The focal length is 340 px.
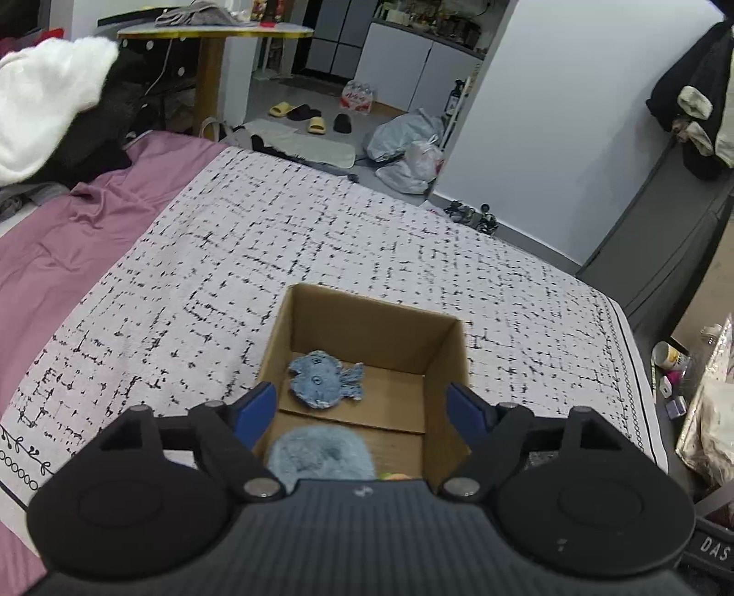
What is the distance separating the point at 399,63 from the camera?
2.052 metres

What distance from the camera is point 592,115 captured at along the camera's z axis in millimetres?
1030

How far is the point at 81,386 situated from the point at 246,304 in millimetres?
213

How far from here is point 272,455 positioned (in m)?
0.217

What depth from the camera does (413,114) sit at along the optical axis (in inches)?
61.98

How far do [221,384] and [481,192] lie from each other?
148.6 cm

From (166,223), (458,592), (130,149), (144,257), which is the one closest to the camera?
(458,592)

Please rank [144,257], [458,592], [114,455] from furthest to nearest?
[144,257], [114,455], [458,592]

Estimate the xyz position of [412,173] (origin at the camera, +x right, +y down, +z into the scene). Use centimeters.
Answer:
(23.9, -62.5, 151.5)

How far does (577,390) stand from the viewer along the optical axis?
430 mm

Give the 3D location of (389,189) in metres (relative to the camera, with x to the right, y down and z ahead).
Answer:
(0.129, -0.550, 1.539)

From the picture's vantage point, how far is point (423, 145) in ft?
4.690

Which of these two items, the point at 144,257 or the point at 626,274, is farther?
the point at 626,274

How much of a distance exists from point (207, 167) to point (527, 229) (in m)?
1.483

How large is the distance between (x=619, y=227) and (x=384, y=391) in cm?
165.0

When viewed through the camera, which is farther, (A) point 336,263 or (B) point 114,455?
(A) point 336,263

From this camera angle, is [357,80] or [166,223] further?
[357,80]

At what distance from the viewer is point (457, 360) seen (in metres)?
0.275

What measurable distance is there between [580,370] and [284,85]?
9.536ft

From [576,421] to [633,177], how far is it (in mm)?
1729

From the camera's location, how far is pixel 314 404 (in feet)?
0.953

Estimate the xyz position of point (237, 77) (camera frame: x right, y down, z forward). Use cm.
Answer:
(-62.6, -115.8, 135.7)

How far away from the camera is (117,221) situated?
41.5 cm
